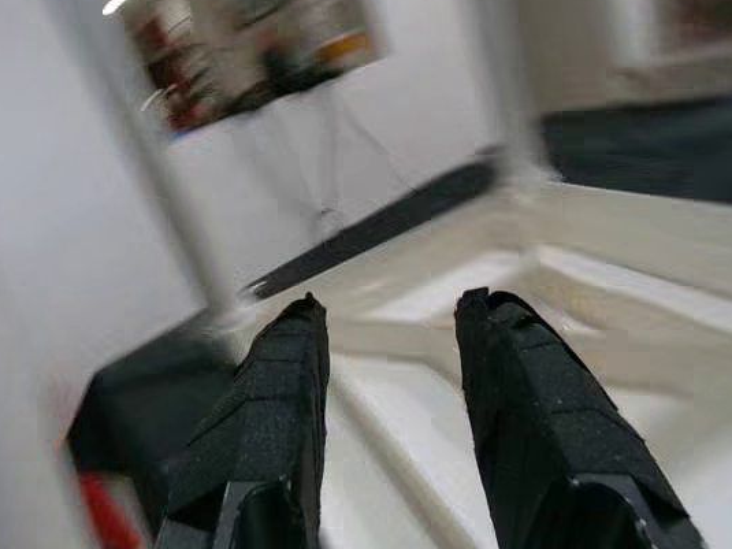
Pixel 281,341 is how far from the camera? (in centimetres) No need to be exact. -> 8 centimeters.
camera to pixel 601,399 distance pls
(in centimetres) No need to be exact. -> 7 centimeters.
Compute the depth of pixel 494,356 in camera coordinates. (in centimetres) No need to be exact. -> 8 centimeters.
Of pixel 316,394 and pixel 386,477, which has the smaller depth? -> Pixel 316,394.
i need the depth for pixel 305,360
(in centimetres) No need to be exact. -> 8 centimeters.
